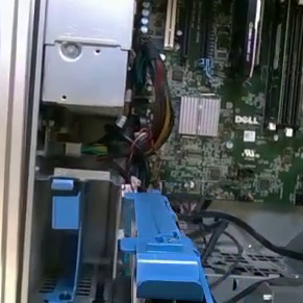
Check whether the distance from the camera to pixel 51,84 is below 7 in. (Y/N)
N

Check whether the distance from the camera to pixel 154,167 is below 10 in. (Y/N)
N

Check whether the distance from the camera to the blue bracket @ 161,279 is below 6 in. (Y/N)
Y

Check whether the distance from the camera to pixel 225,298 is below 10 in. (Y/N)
N

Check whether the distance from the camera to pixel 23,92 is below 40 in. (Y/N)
Y

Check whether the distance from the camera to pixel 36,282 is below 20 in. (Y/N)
Y

